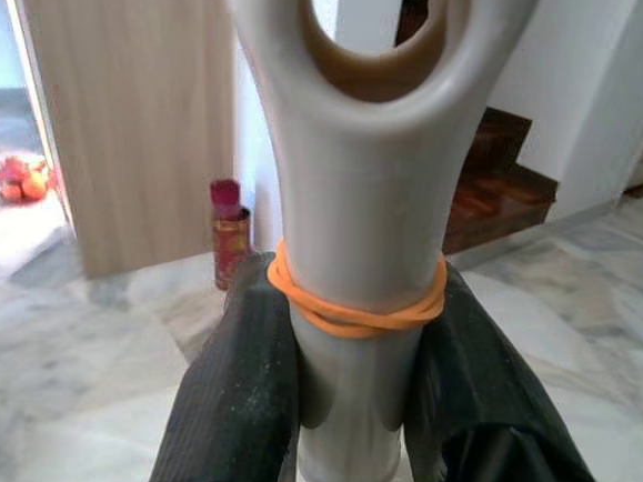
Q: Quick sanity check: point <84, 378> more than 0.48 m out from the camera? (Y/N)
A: Y
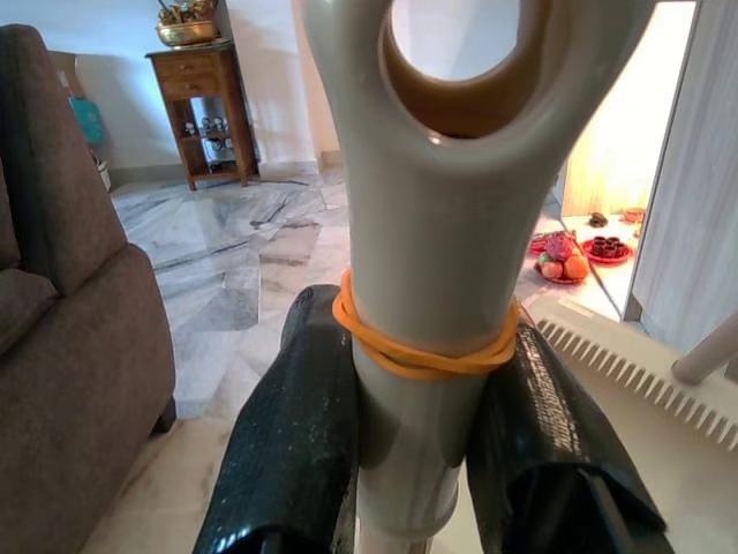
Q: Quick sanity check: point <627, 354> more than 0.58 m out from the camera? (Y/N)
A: N
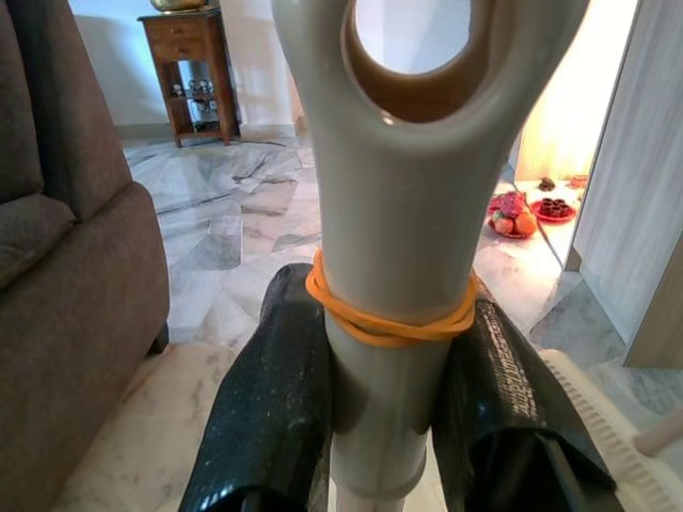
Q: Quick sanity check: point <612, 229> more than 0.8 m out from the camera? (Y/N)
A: Y
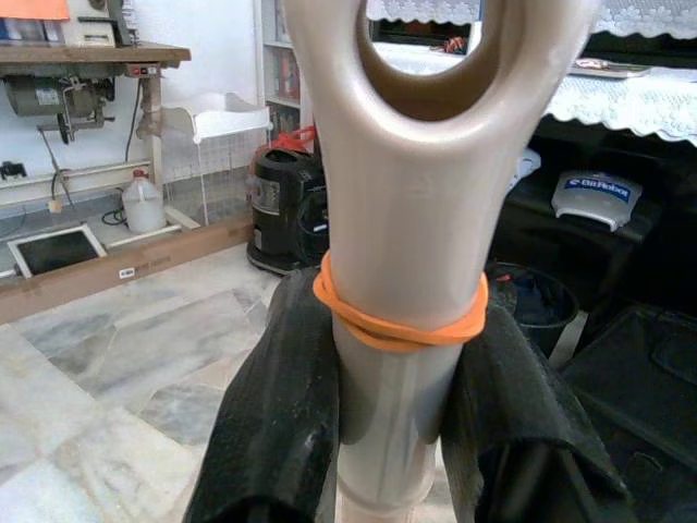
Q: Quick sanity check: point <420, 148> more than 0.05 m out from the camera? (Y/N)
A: Y
